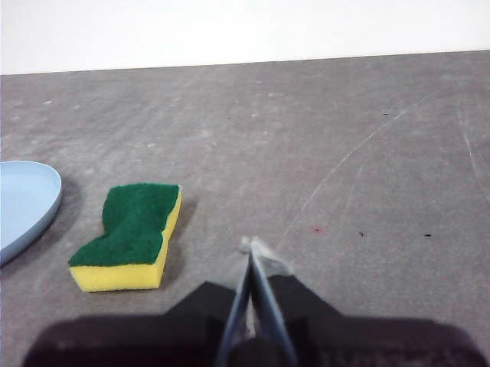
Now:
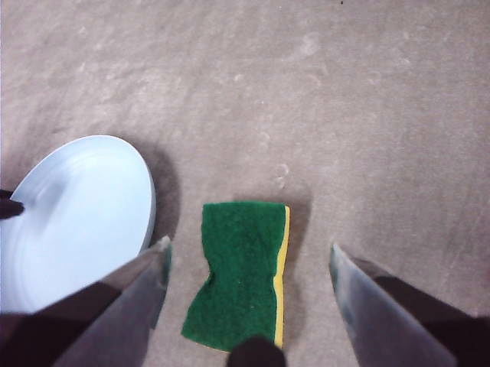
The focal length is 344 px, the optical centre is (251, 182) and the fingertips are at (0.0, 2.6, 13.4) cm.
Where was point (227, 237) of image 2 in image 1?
[129, 201]
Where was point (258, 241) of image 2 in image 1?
[154, 205]
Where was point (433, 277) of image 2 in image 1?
[278, 233]
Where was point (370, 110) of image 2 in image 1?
[243, 160]
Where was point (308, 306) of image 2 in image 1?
[187, 259]
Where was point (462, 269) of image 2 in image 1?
[296, 227]
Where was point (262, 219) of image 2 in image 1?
[159, 192]
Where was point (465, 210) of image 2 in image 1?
[298, 201]
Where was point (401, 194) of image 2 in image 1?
[259, 196]
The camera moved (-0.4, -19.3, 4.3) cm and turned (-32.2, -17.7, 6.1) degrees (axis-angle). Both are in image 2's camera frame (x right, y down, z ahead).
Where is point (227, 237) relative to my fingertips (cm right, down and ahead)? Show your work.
In image 1: (129, 201)
Lens distortion: small
Corrected for the turn = (129, 201) rotated by (32.2, 17.7, -6.1) degrees = (226, 4)
Parallax in y = 4 - 237 = -233 px
Pixels from centre = 4 - 182 = -178 px
Depth = (focal length × move down - pixels from centre × move ahead) / parallax = (344 × (-19.3) - (-178) × 4.3) / (-233) = (-6639.2 - (-765.4)) / (-233) = -5873.8 / (-233) = 25.2 cm
Right of the camera = (x - centre x) × depth / focal length = (227 - 251) × 25.2 / 344 = -1.8 cm
Down from the camera = (y - centre y) × depth / focal length = (237 - 182) × 25.2 / 344 = 4.0 cm
Offset = (right, down, depth) - fingertips = (-1.8, 4.0, 25.2) - (0.0, 2.6, 13.4) = (-1.8, 1.4, 11.8) cm
Is that point where the fingertips would close? no
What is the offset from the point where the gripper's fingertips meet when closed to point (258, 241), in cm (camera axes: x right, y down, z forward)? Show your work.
In image 1: (154, 205)
Lens distortion: small
Corrected for the turn = (154, 205) rotated by (32.2, 17.7, -6.1) degrees = (252, 4)
Parallax in y = 4 - 241 = -237 px
Pixels from centre = 4 - 182 = -178 px
Depth = (focal length × move down - pixels from centre × move ahead) / parallax = (344 × (-19.3) - (-178) × 4.3) / (-237) = (-6639.2 - (-765.4)) / (-237) = -5873.8 / (-237) = 24.8 cm
Right of the camera = (x - centre x) × depth / focal length = (258 - 251) × 24.8 / 344 = 0.5 cm
Down from the camera = (y - centre y) × depth / focal length = (241 - 182) × 24.8 / 344 = 4.3 cm
Offset = (right, down, depth) - fingertips = (0.5, 4.3, 24.8) - (0.0, 2.6, 13.4) = (0.5, 1.7, 11.4) cm
Is that point where the fingertips would close? no
